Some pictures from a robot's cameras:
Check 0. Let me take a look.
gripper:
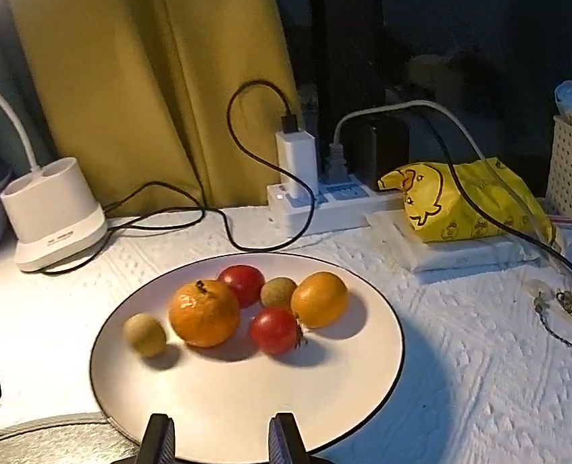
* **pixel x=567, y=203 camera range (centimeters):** 34.7
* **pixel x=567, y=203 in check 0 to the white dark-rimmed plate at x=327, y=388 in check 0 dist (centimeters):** 31.5
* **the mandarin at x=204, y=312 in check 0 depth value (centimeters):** 23.5
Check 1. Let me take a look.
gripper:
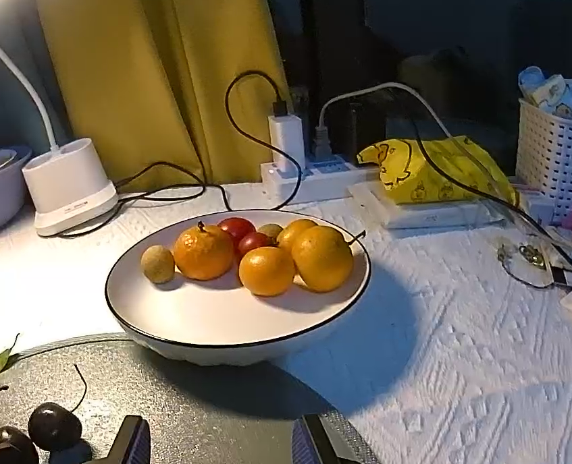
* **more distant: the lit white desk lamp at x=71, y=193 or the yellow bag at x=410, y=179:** lit white desk lamp
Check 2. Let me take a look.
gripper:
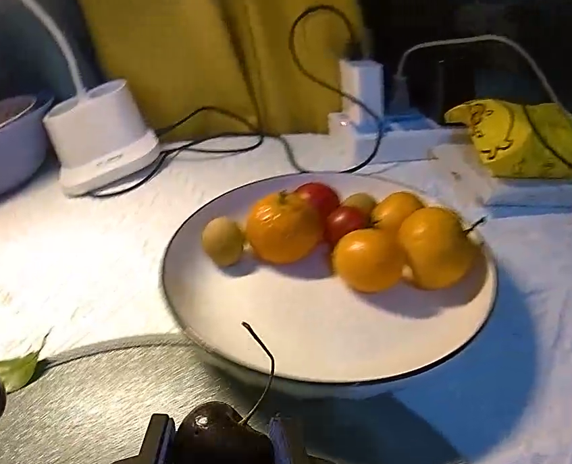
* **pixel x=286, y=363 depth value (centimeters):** 18.6
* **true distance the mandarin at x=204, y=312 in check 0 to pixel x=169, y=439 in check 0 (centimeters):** 13.5
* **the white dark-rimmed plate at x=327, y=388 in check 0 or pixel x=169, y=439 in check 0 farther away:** white dark-rimmed plate at x=327, y=388 in check 0
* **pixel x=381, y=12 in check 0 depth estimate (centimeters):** 40.3
